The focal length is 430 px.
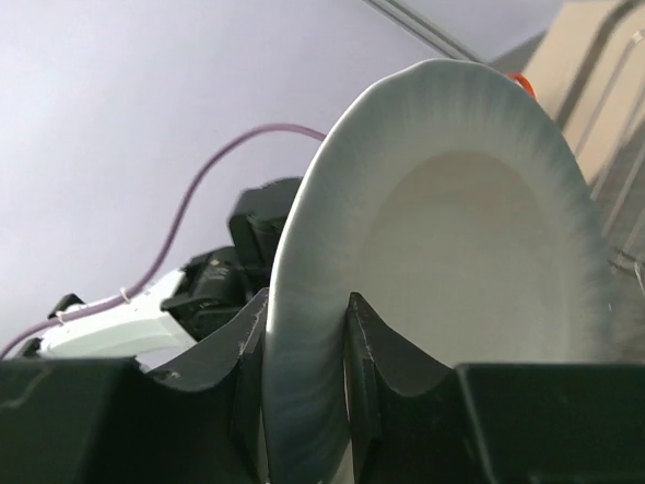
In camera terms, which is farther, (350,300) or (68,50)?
(68,50)

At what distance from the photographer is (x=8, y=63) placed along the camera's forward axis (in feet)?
2.391

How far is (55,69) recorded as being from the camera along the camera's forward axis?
0.744m

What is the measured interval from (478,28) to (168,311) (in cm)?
76.9

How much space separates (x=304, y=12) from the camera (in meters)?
0.822

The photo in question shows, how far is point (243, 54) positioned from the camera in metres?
0.806

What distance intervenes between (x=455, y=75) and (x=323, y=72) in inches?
29.47

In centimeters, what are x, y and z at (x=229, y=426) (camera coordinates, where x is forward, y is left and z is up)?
(6.4, 1.4, -2.8)

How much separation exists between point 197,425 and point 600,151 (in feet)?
1.766

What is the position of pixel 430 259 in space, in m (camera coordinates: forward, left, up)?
(0.190, -0.048, -0.008)

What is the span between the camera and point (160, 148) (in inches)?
30.94

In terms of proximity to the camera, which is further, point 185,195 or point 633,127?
point 185,195

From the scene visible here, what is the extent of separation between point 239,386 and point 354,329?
38 millimetres

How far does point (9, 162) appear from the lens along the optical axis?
73.8 centimetres

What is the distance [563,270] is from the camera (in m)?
0.212

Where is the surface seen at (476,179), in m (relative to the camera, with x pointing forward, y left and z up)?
(0.177, -0.064, 0.026)

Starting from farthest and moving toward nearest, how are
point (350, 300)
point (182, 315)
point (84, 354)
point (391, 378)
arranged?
point (84, 354)
point (182, 315)
point (350, 300)
point (391, 378)

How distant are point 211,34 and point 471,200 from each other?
0.759 meters

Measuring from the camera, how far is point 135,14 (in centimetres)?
76.4

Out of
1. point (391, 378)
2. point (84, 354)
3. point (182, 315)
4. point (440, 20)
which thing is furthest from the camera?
point (440, 20)

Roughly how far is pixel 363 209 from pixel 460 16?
827 millimetres

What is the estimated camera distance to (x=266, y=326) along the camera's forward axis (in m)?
0.103

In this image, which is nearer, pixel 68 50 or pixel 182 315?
pixel 182 315
